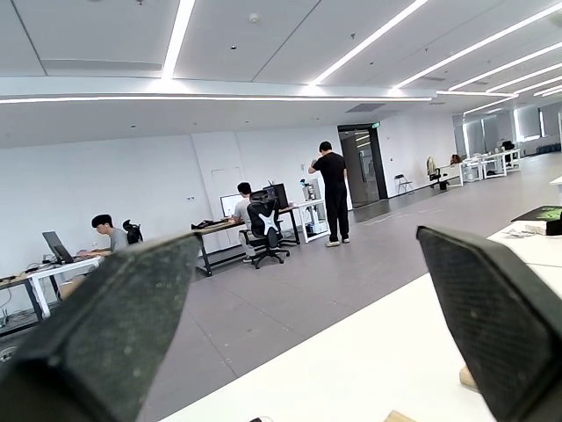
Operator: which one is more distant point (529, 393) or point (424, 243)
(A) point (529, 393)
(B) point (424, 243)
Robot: (B)
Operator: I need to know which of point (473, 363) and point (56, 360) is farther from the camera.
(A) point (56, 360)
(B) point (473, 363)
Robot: (B)
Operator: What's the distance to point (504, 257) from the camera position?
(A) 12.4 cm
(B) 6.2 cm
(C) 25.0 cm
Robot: (B)
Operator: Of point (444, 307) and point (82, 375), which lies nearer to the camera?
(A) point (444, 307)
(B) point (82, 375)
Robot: (B)
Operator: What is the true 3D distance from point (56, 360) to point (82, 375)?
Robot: 0.6 cm
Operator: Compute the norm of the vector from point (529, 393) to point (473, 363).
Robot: 1.8 cm
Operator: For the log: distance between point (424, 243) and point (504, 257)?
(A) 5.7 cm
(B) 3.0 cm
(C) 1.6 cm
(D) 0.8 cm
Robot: (B)
